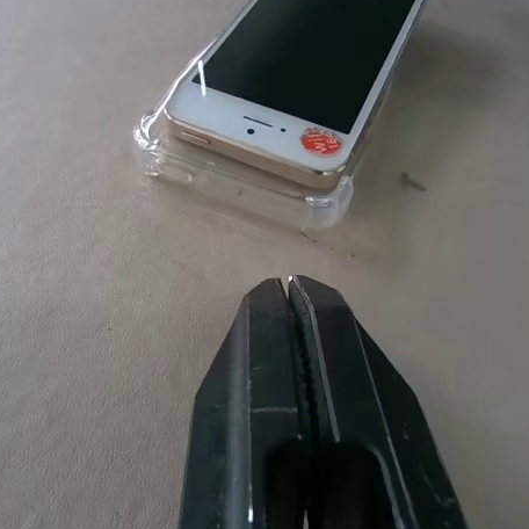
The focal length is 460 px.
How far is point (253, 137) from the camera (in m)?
0.121
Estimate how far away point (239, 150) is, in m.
0.121
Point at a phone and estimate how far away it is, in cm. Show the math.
Pixel: (283, 95)
Endpoints: (227, 29), (381, 95)
Size in the image = sqrt((381 - 227)**2 + (95 - 29)**2) = 168 px
Actual size ~ 5.2 cm
Depth = focal length * actual size / size in the image = 460 * 5.2 / 168 = 14.2 cm
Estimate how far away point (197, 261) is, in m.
0.112
